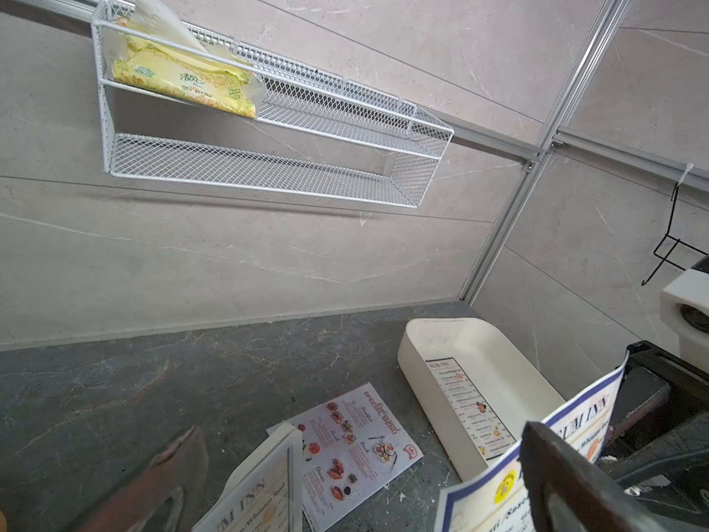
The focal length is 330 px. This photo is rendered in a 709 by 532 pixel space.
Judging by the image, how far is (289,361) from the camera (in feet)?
1.891

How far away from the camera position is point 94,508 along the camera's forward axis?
2.73 inches

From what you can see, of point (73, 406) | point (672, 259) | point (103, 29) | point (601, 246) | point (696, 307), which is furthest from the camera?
point (601, 246)

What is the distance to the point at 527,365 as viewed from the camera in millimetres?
653

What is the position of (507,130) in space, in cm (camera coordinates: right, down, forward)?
(34.7, -28.7, 72.5)

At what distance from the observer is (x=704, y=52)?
58.0 cm

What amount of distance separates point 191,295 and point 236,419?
8.58 inches

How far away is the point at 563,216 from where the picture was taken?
0.784 m

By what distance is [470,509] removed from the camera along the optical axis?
0.426 ft

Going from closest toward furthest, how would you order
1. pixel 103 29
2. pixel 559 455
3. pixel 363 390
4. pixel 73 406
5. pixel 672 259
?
pixel 559 455
pixel 103 29
pixel 73 406
pixel 363 390
pixel 672 259

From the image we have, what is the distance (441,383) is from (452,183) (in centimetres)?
40.6

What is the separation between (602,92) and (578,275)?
389 mm

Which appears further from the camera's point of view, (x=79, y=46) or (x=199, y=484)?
(x=79, y=46)

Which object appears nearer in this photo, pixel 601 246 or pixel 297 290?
pixel 297 290

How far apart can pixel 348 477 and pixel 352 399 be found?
122 millimetres

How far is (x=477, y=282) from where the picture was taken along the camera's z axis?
3.161 feet

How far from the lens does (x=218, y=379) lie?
50.7 centimetres

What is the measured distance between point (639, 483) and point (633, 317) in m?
0.637

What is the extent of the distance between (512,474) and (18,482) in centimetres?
47.6

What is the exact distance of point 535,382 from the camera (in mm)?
635

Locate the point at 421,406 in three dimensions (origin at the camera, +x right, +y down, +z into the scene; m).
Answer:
(0.120, 0.230, 0.573)

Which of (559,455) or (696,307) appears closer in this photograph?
(559,455)

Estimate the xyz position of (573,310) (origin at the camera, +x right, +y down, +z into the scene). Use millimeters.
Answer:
(526, 100, 770)
